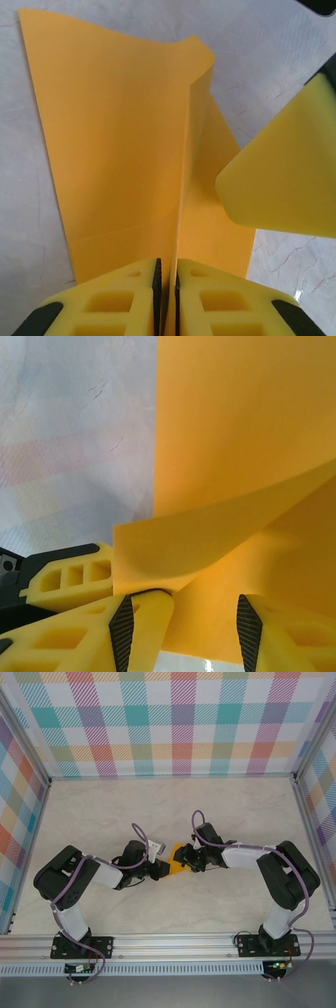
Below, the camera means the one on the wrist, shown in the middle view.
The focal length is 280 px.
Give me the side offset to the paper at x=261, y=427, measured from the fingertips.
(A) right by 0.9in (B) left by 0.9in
A

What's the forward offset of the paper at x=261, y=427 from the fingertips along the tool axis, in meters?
0.019m.

